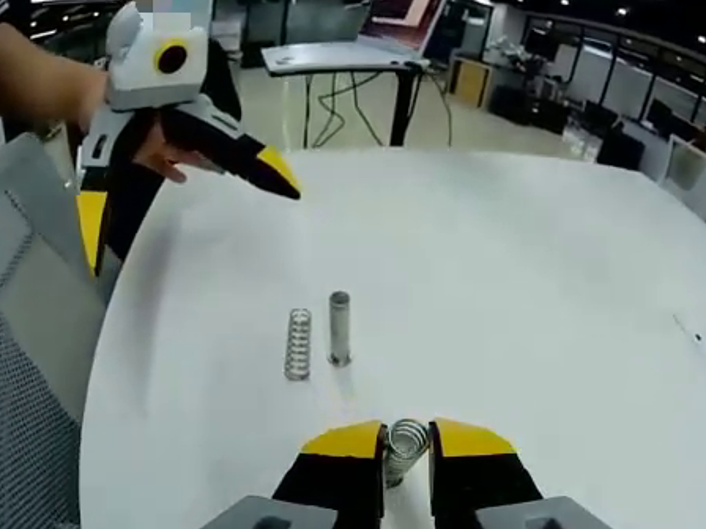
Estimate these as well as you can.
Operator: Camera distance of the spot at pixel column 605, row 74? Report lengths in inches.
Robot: 127.4
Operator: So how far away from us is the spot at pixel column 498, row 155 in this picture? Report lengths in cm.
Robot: 58.1
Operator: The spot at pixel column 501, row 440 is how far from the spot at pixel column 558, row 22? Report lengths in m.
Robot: 6.256
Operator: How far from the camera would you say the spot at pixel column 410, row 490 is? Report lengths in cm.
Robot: 14.7
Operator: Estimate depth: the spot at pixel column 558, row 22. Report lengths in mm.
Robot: 3605
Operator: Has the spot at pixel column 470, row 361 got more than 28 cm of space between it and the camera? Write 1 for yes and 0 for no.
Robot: 0
